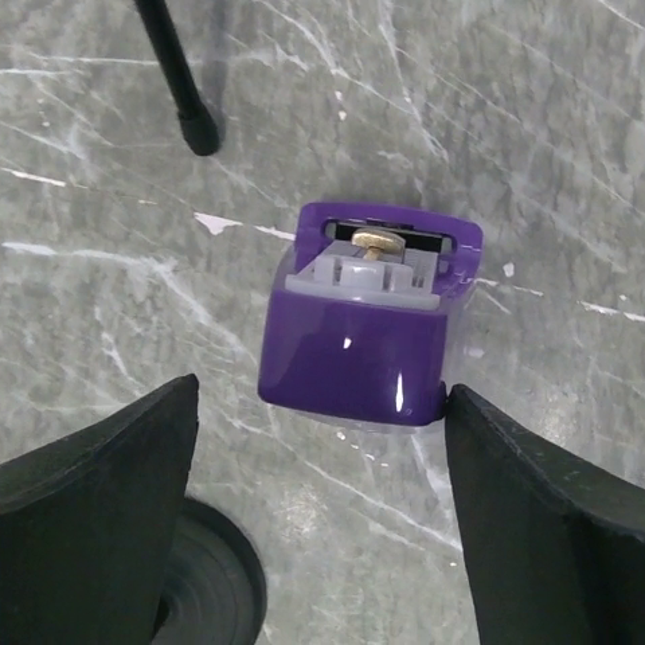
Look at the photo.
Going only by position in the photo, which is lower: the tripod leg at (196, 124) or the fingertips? The fingertips.
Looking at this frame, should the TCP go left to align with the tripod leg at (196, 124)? Yes.
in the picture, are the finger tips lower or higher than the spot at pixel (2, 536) Higher.
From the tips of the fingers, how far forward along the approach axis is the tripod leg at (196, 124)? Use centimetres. Roughly 18.5 centimetres.
